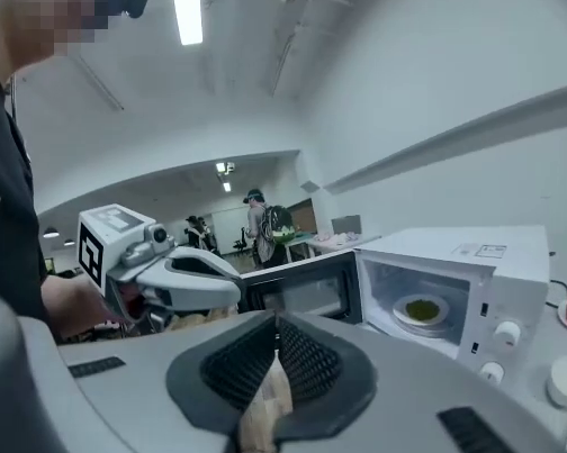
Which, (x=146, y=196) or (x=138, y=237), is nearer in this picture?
(x=138, y=237)

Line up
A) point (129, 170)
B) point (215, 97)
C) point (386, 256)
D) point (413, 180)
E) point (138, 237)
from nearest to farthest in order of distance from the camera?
point (138, 237)
point (386, 256)
point (413, 180)
point (129, 170)
point (215, 97)

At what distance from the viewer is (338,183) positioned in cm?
236.8

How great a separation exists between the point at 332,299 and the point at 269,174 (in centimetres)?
524.9

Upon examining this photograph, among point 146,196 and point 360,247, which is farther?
point 146,196

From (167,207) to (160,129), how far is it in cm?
347.4

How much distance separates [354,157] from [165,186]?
544.9 centimetres

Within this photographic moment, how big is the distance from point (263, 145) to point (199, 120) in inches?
42.46

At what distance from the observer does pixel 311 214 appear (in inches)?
135.55

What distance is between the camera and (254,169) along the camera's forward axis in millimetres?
5206

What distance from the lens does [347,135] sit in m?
1.805

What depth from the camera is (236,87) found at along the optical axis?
2310mm

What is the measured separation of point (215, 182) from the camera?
5.272 meters

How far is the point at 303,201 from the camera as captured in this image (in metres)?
3.604

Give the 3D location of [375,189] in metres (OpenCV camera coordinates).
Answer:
(1.043, -0.425, 1.781)

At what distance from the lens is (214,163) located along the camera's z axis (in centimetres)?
250.4

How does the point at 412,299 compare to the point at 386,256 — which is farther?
the point at 412,299

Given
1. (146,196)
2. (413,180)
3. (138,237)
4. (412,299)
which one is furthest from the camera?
(146,196)

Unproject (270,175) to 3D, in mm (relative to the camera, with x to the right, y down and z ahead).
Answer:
(-415, -1635, 5341)

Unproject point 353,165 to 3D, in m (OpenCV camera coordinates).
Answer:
(0.826, -0.716, 1.859)

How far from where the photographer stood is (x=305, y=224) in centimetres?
377.6

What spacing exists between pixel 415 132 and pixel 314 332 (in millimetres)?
1591

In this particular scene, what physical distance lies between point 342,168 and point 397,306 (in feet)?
6.469
